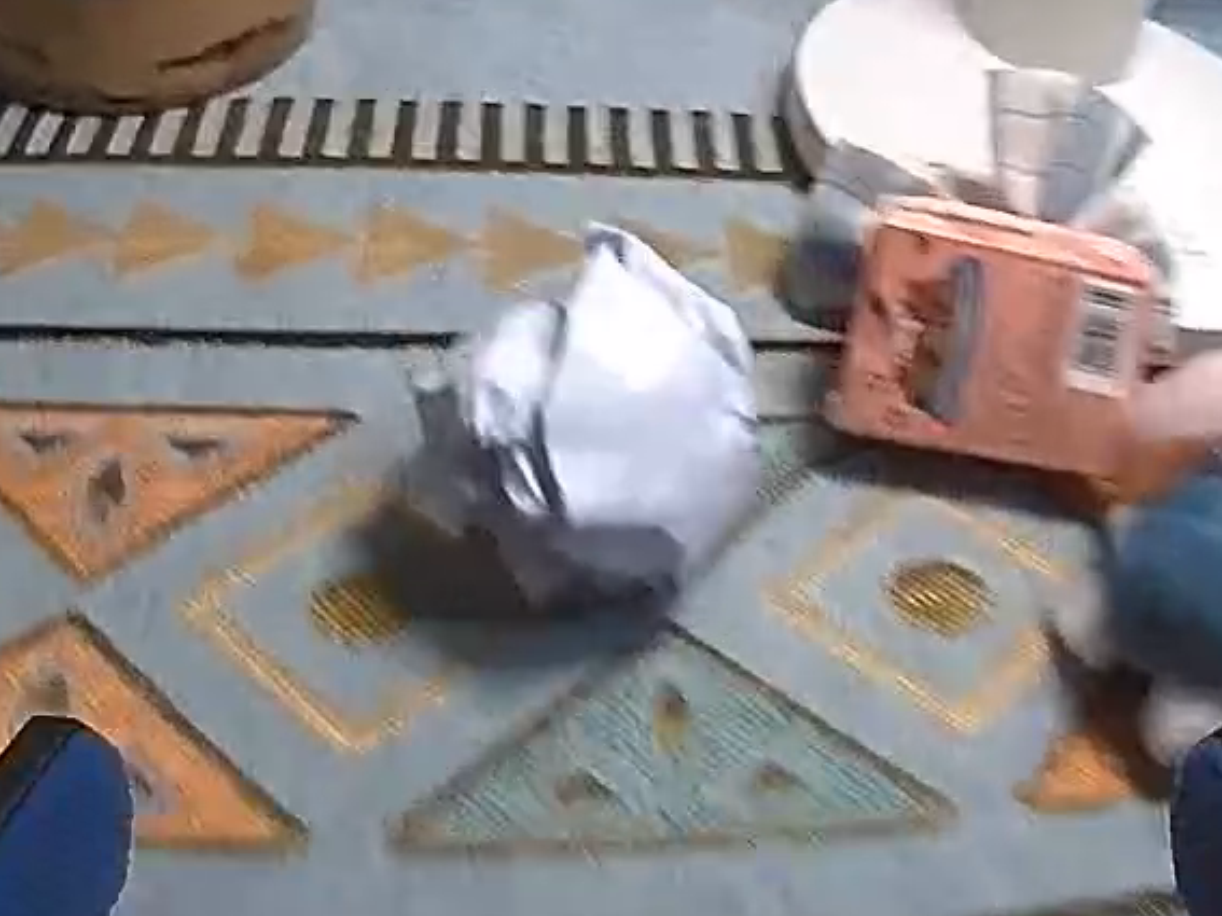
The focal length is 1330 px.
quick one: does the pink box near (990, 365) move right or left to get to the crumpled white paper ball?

left

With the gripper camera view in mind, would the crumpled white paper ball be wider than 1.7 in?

Yes

